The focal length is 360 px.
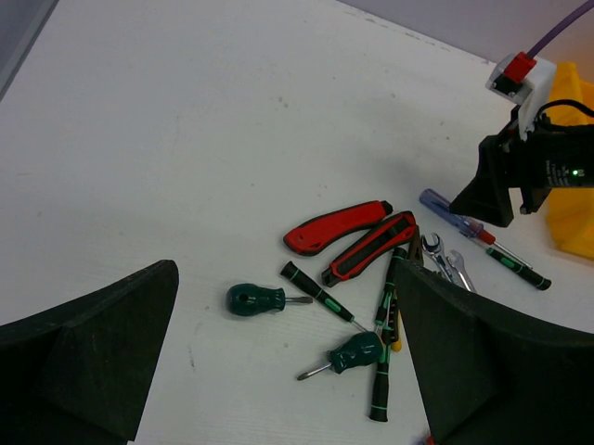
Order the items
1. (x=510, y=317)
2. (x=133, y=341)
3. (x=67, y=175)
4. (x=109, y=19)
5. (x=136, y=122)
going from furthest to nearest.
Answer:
(x=109, y=19) > (x=136, y=122) > (x=67, y=175) > (x=133, y=341) > (x=510, y=317)

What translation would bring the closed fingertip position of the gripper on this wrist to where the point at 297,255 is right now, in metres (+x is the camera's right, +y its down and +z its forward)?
(0.004, 0.015, 0.271)

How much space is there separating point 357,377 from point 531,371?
1.178 ft

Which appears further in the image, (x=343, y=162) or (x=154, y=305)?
(x=343, y=162)

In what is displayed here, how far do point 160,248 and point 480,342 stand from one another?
352 millimetres

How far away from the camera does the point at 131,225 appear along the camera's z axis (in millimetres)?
379

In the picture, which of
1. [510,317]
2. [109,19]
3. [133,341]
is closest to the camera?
[510,317]

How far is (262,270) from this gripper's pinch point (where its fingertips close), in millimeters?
257

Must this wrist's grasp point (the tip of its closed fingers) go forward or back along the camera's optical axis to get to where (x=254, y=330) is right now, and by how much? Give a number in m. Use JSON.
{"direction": "forward", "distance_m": 0.230}

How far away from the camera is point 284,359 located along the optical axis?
378 millimetres

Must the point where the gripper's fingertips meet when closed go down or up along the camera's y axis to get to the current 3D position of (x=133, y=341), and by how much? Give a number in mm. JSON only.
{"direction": "down", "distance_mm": 19}

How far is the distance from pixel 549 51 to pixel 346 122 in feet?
1.37

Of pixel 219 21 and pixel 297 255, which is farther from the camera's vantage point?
pixel 219 21

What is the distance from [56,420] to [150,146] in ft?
1.25

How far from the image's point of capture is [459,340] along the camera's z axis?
0.09m

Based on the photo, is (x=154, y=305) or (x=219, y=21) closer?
(x=154, y=305)

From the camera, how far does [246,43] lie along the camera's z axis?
19.86 inches

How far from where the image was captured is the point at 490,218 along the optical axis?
1.347 ft

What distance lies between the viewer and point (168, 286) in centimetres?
14.0

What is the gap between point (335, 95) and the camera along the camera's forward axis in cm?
51.9

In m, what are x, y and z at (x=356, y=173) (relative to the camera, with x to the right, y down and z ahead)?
(0.077, -0.072, 0.483)

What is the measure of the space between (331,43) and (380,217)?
0.960ft

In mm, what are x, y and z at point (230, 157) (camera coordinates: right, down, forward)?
(-83, -86, 438)

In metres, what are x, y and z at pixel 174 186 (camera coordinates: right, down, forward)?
(-0.140, -0.046, 0.406)

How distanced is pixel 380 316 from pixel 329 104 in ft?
0.97

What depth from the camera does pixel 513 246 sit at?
1.706 feet

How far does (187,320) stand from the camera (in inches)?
14.34
